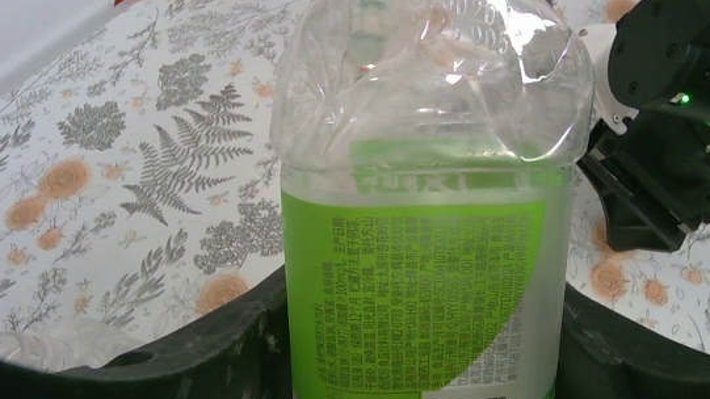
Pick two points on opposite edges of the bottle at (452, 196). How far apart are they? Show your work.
Real size ≈ 4.8 cm
Edges: (282, 196), (571, 196)
Size in pixels = 571 - 282 = 289 px
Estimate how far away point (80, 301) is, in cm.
40.3
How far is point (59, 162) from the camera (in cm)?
46.4
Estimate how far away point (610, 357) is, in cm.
7.3
